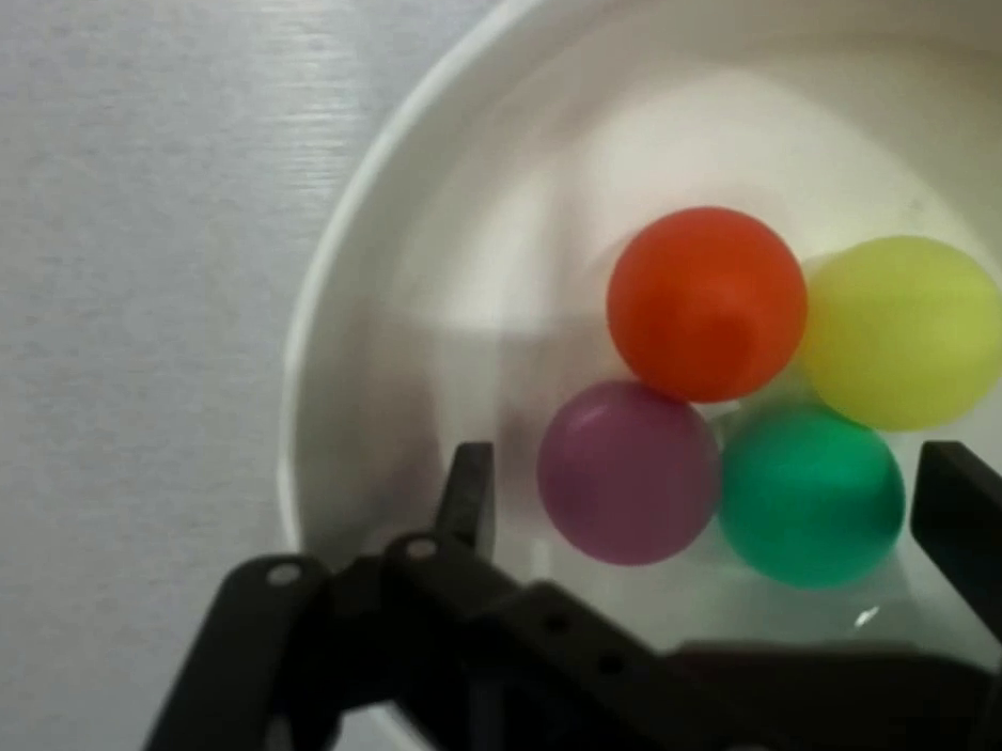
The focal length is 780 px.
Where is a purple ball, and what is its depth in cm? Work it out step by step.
Location: (627, 472)
Edges: (543, 438), (713, 513)
Size in pixels = √((713 − 543)² + (513 − 438)²) = 186 px
Physical size ≈ 4.0 cm
Distance from the camera = focal length × physical size ÷ size in pixels = 780 × 4.0 ÷ 186 = 16.8 cm
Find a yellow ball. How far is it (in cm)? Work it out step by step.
Location: (904, 334)
Edges: (889, 431), (921, 237)
Size in pixels = √((921 − 889)² + (431 − 237)²) = 197 px
Physical size ≈ 3.9 cm
Distance from the camera = focal length × physical size ÷ size in pixels = 780 × 3.9 ÷ 197 = 15.4 cm
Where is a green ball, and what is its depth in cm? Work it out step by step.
Location: (813, 496)
Edges: (722, 454), (895, 541)
Size in pixels = √((895 − 722)² + (541 − 454)²) = 194 px
Physical size ≈ 3.9 cm
Distance from the camera = focal length × physical size ÷ size in pixels = 780 × 3.9 ÷ 194 = 15.7 cm
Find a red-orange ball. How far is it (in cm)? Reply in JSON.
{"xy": [708, 303], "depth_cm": 14.5}
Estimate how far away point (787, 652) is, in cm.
9.6
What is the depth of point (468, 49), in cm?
9.9
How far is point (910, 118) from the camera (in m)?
0.153
